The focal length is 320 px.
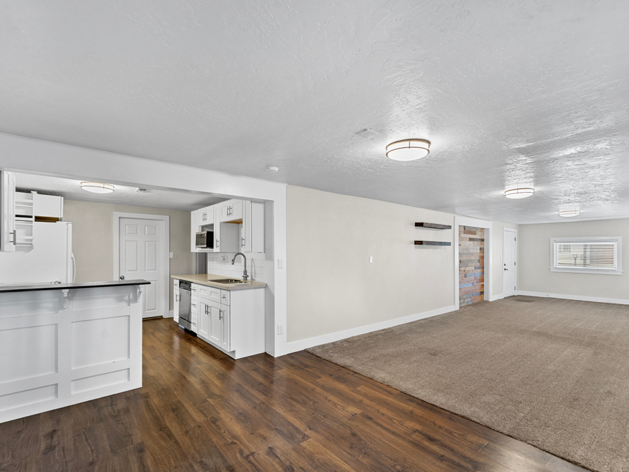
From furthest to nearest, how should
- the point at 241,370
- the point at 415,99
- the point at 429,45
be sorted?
1. the point at 241,370
2. the point at 415,99
3. the point at 429,45

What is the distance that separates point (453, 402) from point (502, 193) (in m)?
3.25

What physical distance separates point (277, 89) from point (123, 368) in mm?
3059

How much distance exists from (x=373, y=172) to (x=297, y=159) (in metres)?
0.97

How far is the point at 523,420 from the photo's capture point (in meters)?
2.63

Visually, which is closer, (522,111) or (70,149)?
(522,111)

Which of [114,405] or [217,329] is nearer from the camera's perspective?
[114,405]

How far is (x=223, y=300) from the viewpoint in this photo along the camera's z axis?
420cm

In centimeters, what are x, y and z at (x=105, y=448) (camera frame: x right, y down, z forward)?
(-147, 150, 225)

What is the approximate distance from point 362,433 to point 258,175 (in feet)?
9.23

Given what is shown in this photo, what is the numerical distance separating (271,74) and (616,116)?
225cm

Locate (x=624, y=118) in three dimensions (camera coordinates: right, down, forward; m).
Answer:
(2.06, -0.78, 2.12)

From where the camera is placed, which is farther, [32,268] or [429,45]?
[32,268]

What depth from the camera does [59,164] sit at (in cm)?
265

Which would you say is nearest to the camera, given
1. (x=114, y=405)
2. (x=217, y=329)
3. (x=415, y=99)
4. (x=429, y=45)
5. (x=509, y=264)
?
(x=429, y=45)

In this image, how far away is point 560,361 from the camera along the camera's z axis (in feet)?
13.2

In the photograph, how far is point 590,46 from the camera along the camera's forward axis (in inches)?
54.3

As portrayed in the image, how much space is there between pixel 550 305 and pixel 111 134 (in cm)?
979

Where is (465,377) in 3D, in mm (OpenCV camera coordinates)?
(1650, 1552, 3492)

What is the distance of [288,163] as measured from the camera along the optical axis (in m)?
3.28

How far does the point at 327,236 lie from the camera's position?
482 cm

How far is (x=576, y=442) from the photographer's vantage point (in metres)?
2.32

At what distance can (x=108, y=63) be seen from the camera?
1524 mm
